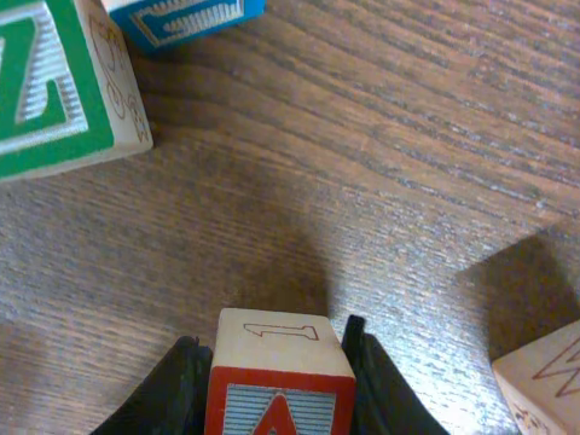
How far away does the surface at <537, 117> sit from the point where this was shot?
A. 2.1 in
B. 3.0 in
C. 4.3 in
C.
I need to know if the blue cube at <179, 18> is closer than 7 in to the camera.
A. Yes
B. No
A.
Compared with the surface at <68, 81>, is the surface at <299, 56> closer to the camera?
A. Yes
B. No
B.
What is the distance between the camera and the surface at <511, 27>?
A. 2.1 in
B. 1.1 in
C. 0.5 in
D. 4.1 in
D.
